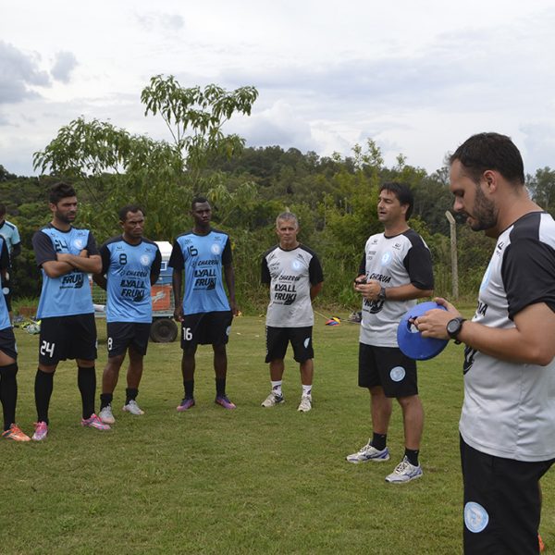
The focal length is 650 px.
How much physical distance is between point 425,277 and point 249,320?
10796 mm

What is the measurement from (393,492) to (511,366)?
242cm

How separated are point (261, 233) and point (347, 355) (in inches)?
368

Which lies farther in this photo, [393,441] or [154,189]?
[154,189]

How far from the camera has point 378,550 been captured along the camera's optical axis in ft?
11.5

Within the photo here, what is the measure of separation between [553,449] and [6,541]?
2911 mm

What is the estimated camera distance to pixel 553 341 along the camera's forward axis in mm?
2047

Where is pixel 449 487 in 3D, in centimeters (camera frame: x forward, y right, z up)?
(445, 117, -143)

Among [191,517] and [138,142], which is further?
[138,142]

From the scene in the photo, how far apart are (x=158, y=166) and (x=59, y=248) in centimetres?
933

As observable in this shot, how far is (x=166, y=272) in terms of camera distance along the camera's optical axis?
38.3ft

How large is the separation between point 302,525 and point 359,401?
3.26 meters

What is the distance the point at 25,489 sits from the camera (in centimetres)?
437

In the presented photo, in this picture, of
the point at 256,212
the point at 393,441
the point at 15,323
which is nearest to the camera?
the point at 393,441

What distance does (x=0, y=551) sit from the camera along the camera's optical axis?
347 centimetres

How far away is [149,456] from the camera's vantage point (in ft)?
16.8

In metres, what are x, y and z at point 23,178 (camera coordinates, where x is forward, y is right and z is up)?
(30.06, -11.66, 4.53)

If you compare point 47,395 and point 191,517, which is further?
point 47,395

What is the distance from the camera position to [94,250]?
591 cm

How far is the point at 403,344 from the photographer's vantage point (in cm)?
267

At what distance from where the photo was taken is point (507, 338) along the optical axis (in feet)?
6.86

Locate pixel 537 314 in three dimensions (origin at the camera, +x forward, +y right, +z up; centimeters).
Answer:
(203, 81, -11)

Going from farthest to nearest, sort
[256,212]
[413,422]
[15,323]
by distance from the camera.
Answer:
1. [256,212]
2. [15,323]
3. [413,422]
